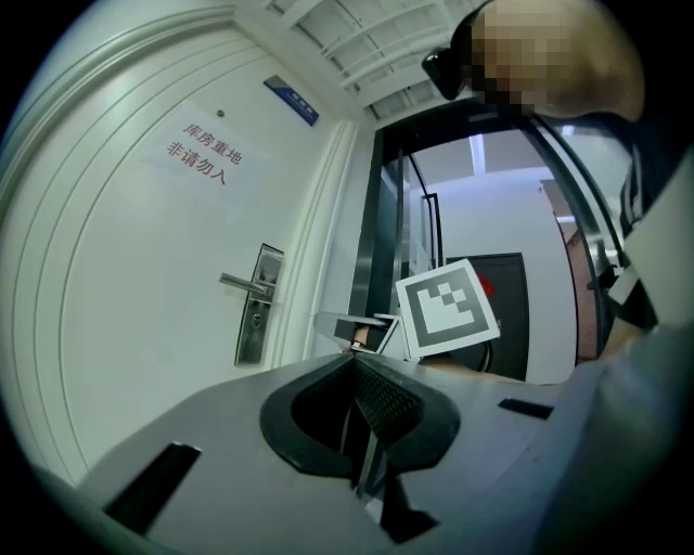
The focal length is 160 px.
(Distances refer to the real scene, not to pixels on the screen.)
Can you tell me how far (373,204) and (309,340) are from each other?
682 millimetres

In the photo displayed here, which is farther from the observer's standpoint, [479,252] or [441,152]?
[441,152]

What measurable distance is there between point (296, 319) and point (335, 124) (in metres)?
0.984

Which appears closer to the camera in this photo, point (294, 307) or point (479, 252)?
point (294, 307)

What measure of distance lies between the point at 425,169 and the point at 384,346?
14.420 feet

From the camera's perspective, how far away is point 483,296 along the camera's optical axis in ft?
0.335

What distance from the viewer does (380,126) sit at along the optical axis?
1.071 metres

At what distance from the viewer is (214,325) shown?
307mm

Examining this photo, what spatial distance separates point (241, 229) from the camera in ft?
1.219

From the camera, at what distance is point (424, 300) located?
0.122 meters

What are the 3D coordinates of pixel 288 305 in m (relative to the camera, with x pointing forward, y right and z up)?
(0.437, -0.166, -0.082)

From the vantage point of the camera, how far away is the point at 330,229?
55.7cm

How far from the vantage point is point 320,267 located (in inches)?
20.23

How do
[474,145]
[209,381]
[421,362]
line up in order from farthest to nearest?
[474,145] → [209,381] → [421,362]

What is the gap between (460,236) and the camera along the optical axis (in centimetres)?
284.7

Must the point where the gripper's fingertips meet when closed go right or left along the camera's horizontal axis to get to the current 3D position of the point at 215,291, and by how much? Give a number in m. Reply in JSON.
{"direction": "left", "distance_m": 0.316}

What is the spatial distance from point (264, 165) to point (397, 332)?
1.861 feet

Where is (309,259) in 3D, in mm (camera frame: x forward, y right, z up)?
(492, -119, 49)

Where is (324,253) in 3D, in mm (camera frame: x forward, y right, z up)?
(529, -78, 74)

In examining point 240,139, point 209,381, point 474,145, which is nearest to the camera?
point 209,381

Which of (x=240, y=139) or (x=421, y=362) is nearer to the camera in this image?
(x=421, y=362)

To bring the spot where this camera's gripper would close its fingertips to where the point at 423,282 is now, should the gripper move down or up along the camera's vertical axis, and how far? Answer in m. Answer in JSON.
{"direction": "up", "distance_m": 0.048}

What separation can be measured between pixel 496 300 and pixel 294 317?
320.1 cm

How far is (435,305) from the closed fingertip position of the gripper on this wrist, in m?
0.067

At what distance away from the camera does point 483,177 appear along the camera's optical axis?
9.382 ft

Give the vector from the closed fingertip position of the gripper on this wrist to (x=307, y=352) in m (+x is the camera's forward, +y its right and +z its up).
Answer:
(0.330, -0.127, -0.171)

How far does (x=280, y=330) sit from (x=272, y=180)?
0.448m
